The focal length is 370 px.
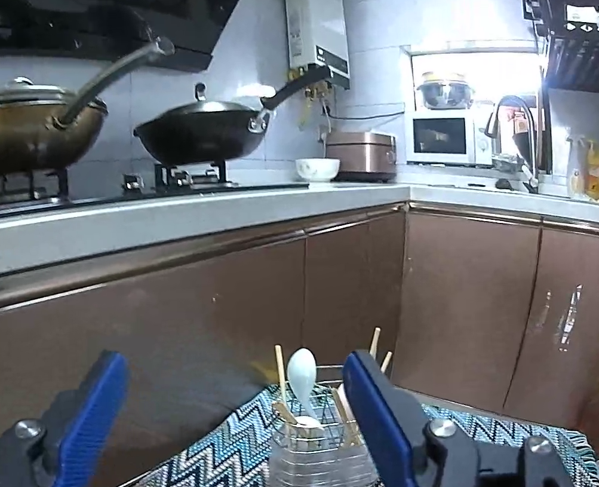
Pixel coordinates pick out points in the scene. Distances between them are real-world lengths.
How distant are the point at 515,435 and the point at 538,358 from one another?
65.1 cm

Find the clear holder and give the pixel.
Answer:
(322,463)

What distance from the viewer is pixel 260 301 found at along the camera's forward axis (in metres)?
0.586

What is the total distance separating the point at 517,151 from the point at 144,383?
62.43 inches

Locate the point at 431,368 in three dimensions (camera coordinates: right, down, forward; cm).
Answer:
(48.1, 42.9, 118.9)

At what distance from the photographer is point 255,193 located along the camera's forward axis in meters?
0.572

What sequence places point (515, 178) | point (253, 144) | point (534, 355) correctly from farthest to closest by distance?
point (515, 178) → point (534, 355) → point (253, 144)

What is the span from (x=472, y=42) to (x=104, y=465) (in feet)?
6.361

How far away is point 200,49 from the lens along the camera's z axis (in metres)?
0.997

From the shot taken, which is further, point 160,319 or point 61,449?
point 160,319

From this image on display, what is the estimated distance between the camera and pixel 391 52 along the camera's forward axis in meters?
1.625

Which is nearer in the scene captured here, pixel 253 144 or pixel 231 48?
pixel 253 144

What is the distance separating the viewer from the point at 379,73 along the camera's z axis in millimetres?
1679

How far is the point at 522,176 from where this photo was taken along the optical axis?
1268 mm

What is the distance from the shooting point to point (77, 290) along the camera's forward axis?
32.6 centimetres

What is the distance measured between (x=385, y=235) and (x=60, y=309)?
0.865m

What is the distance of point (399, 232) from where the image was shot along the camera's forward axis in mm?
1134

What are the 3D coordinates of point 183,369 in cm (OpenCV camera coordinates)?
(-15.4, 17.3, 46.2)
